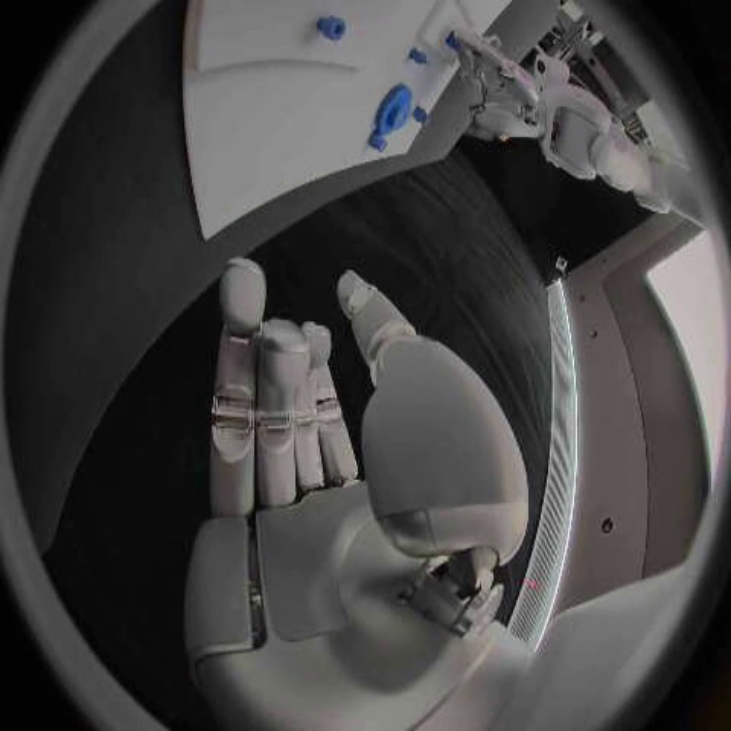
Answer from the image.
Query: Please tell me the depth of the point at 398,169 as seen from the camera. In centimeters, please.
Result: 37.7 cm.
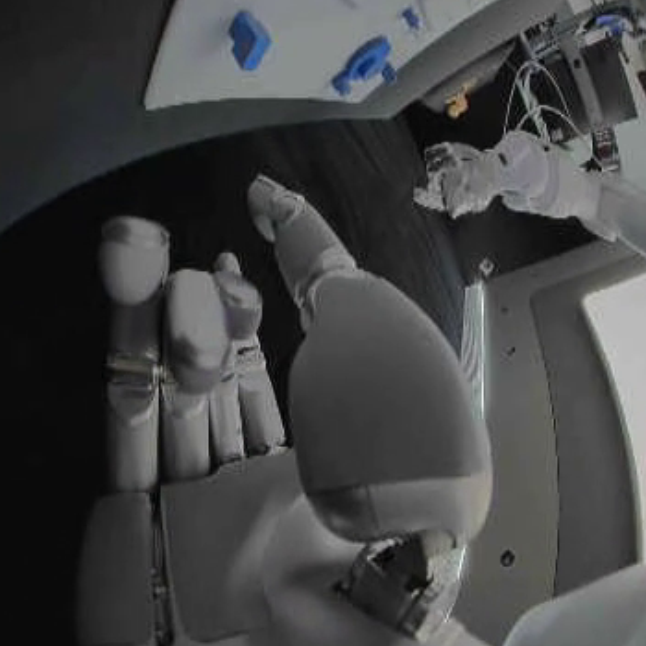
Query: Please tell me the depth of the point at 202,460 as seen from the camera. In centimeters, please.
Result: 8.1 cm.
